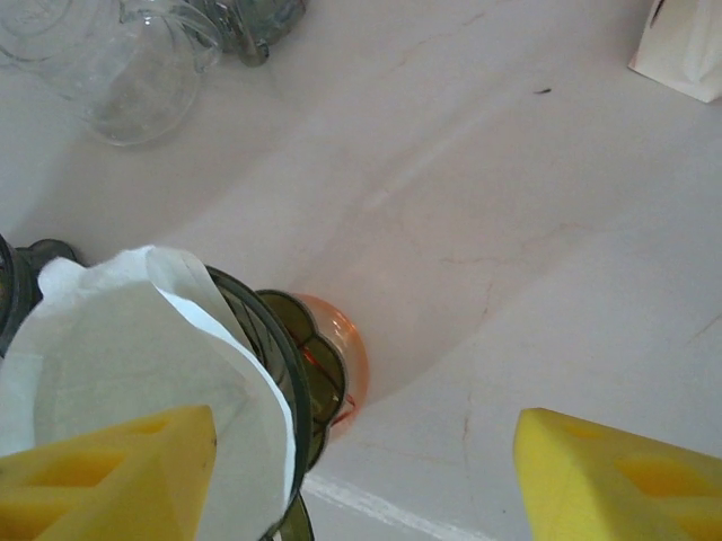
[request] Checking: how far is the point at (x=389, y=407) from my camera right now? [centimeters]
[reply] 29.2 centimeters
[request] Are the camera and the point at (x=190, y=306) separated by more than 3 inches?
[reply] Yep
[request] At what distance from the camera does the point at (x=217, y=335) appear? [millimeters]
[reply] 126 millimeters
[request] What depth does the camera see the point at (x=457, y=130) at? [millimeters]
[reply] 311 millimeters
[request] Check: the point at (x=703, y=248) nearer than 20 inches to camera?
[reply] Yep
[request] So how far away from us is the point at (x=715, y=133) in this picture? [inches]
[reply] 11.2 inches
